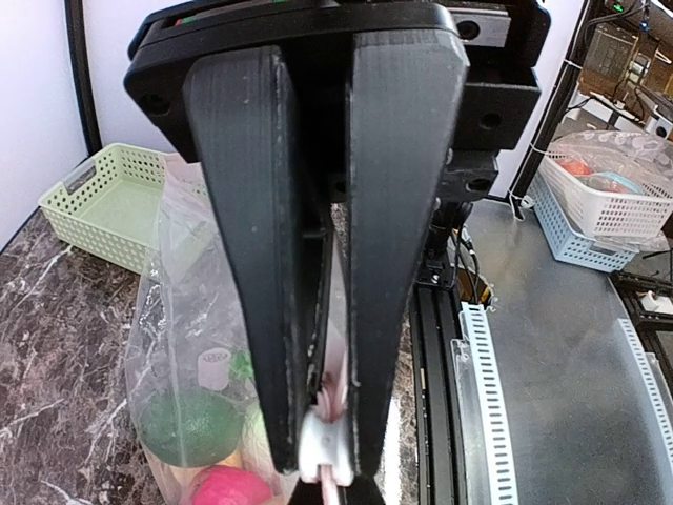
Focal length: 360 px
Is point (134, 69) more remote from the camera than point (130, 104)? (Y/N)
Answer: N
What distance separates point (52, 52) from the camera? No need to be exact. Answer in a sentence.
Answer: The image puts point (52, 52) at a depth of 0.50 metres.
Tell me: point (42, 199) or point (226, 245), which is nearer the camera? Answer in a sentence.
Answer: Of point (226, 245) and point (42, 199), the one nearer the lens is point (226, 245).
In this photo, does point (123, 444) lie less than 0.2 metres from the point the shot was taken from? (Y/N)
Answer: N
